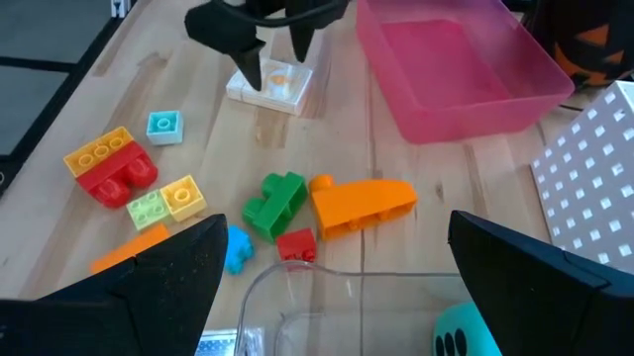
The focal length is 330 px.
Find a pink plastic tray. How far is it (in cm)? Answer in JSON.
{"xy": [472, 80], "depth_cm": 44.1}
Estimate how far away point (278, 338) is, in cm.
26.4
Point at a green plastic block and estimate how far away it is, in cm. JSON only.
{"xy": [149, 211], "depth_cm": 29.8}
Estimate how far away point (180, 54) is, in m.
0.446
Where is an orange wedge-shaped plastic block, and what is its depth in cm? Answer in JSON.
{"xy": [355, 206], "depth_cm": 29.8}
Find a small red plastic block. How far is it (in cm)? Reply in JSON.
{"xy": [126, 169], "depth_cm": 31.6}
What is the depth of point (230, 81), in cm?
39.3
